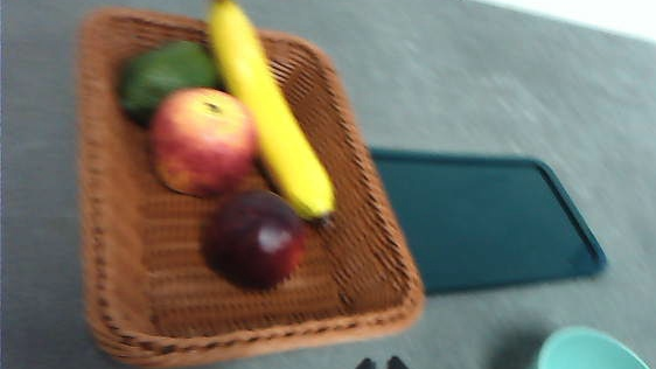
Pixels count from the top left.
1. To approach the green fruit @ [165, 72] from the side away from the banana, do I come in from the left or right, in the camera view? Return JSON.
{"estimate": "left"}
2. Looking at a transparency of this image from the side where it reads correctly, is the brown wicker basket @ [130, 282] to the right or left? Return JSON.
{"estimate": "left"}
